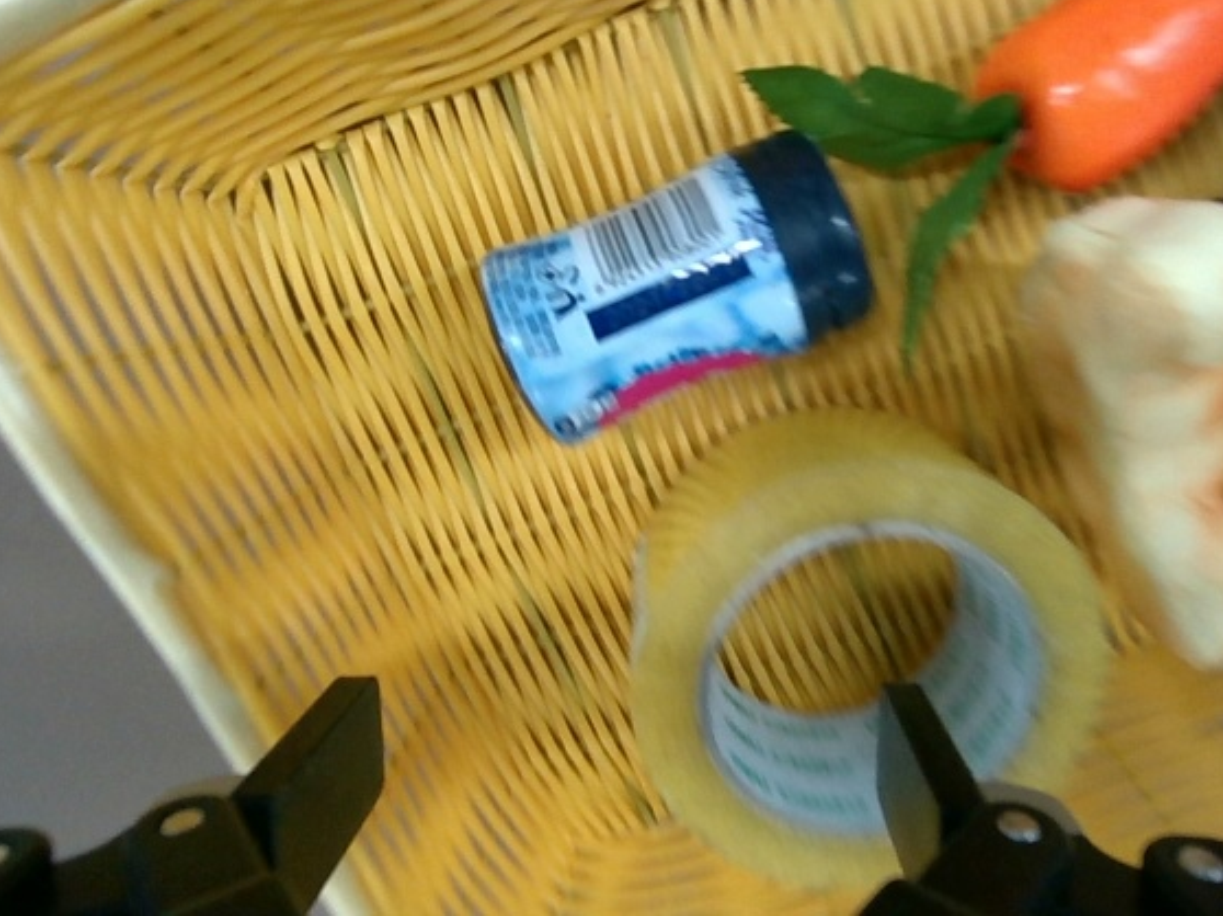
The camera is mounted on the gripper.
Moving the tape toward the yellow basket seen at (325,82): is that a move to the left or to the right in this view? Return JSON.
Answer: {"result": "left"}
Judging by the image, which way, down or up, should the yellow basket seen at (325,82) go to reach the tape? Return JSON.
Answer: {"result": "down"}
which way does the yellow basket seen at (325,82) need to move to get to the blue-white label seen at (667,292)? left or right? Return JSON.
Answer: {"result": "right"}
